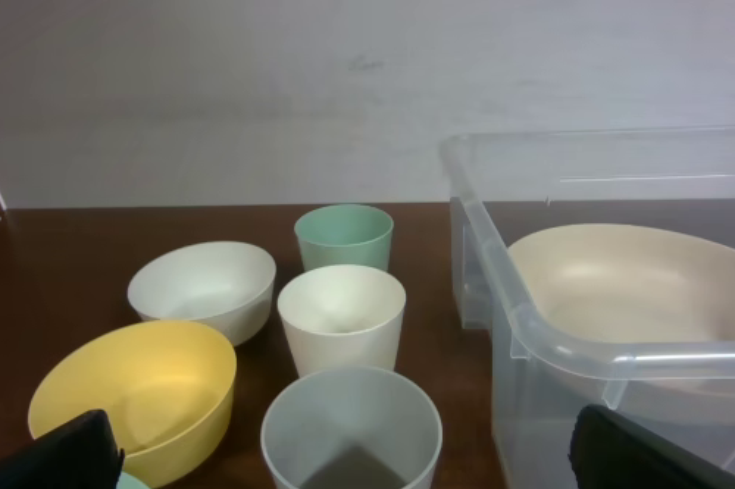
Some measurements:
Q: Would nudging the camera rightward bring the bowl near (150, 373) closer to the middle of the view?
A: no
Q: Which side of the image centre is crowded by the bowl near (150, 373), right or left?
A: left
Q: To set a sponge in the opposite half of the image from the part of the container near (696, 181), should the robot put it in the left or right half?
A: left
